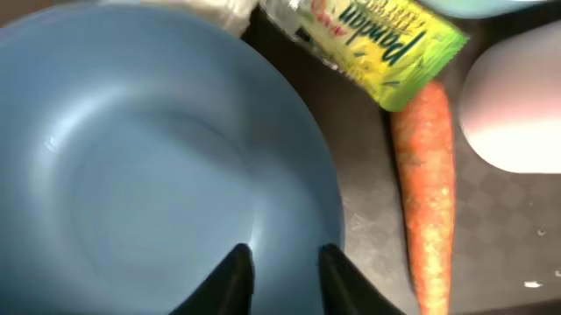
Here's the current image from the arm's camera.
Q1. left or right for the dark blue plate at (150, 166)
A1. Measured against the claw, the dark blue plate at (150, 166) lies left.

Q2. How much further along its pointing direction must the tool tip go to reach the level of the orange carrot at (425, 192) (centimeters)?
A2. Along the tool axis, the orange carrot at (425, 192) sits beyond the tool tip by 4.9 centimeters.

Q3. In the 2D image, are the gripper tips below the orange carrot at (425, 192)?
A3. Yep.

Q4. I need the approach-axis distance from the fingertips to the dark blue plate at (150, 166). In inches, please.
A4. The gripper's remaining advance to be level with the dark blue plate at (150, 166) is 3.2 inches.

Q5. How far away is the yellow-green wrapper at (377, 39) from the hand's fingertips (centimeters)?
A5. Straight-line range from the fingertips to the yellow-green wrapper at (377, 39): 12.0 centimeters.

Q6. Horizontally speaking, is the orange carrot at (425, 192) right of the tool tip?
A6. yep

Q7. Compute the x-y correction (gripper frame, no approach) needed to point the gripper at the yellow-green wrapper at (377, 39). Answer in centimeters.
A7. The in-plane displacement from the gripper axis to the yellow-green wrapper at (377, 39) amounts to 5.0 centimeters right and 6.3 centimeters up.

